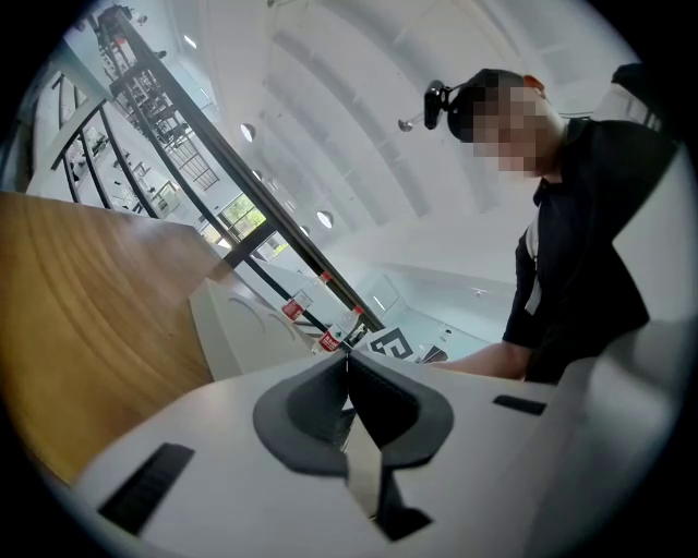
How far is the surface at (x=434, y=336) from where the picture was taken? In metres, please. Answer: 3.16m.
Which sits further from the lens, the surface at (x=221, y=263) or the surface at (x=448, y=259)? Answer: The surface at (x=448, y=259).
Which is more close to camera, the surface at (x=317, y=125) or the surface at (x=200, y=300)? Answer: The surface at (x=200, y=300).
Not the pixel distance, the real one: how far is the surface at (x=221, y=263) from the surface at (x=382, y=217)? In metres, please. Answer: 4.44m.
Would you say the surface at (x=382, y=217) or the surface at (x=230, y=165) is farther from the camera? Answer: The surface at (x=382, y=217).
Report the point-to-point distance between the surface at (x=317, y=125) and the surface at (x=434, y=336). In metres, please. Answer: 5.64m.
The surface at (x=200, y=300) is how far from the surface at (x=230, y=165)? In metres, please. Answer: 0.57m.
